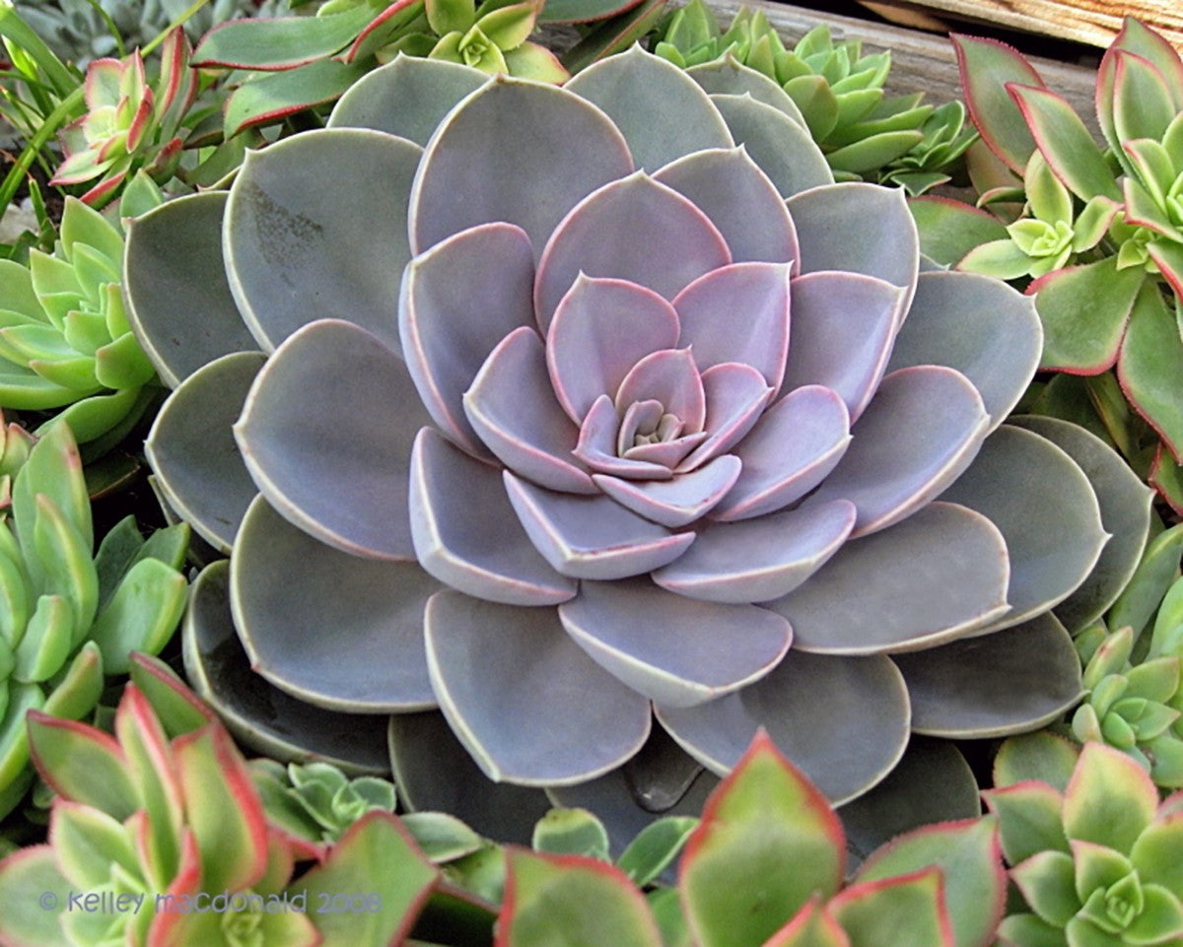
1. When you look at this picture and think about how far things are from the camera, which would you say is nearer, the thick fleshy leaf located at 808,720 or the red-tipped green leaf located at 221,810?
red-tipped green leaf
2. When you look at this picture and think about how far things are from the camera, which would you say is nearer, the green succulent located at 318,797 or the purple succulent rosette located at 608,433?
green succulent
3. What's the purple succulent rosette located at 608,433's width, in cm? A rough figure will do.
22
4. Find the real distance, not the image one, between the purple succulent rosette located at 608,433 and the green succulent located at 318,797. (in cm) A rough figure will do.
11
